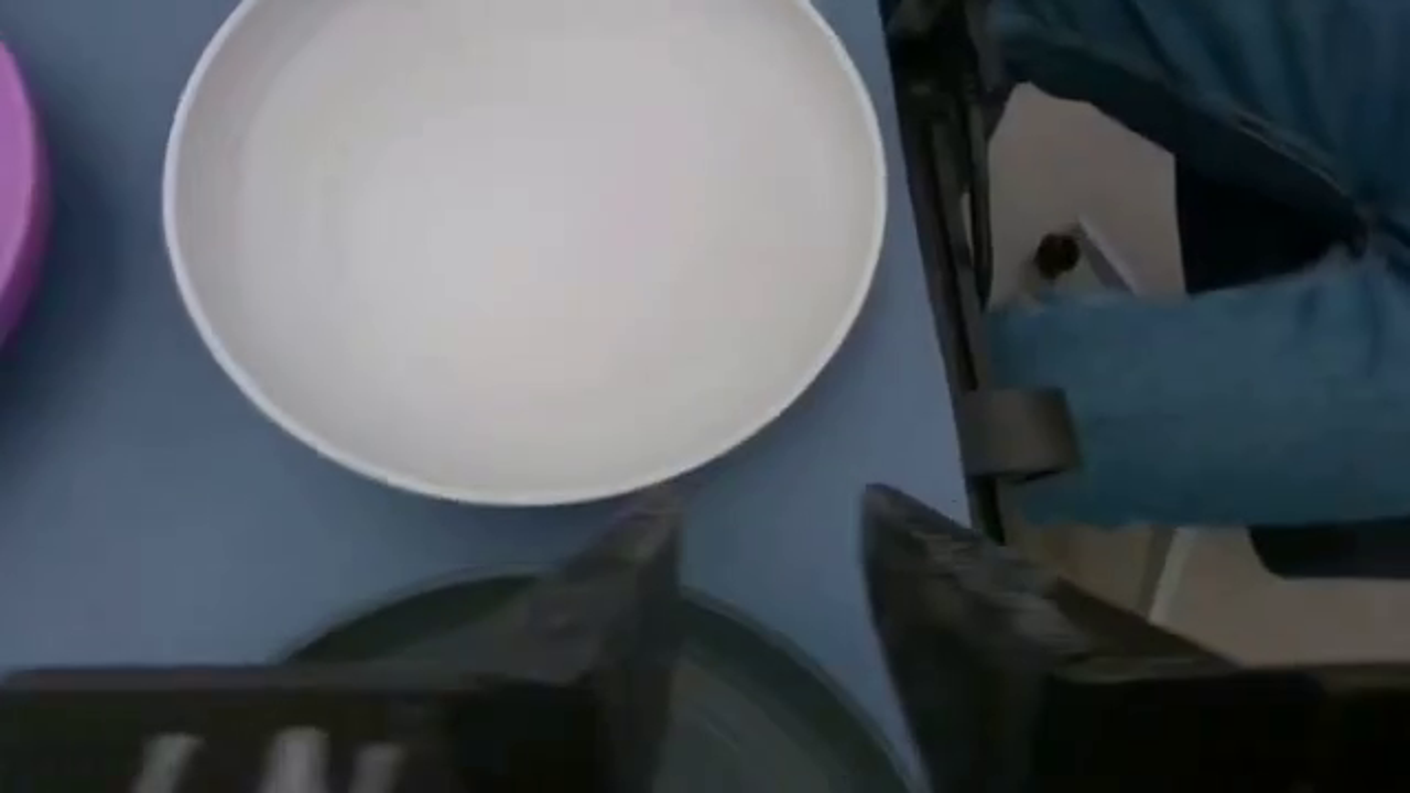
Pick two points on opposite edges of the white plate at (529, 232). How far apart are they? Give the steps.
True size ≈ 18.6 cm
Edge pixels: (168, 253), (880, 253)
Size in pixels = 880 - 168 = 712 px
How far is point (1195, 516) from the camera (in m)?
0.466
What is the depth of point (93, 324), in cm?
19.5
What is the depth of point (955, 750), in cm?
7.5
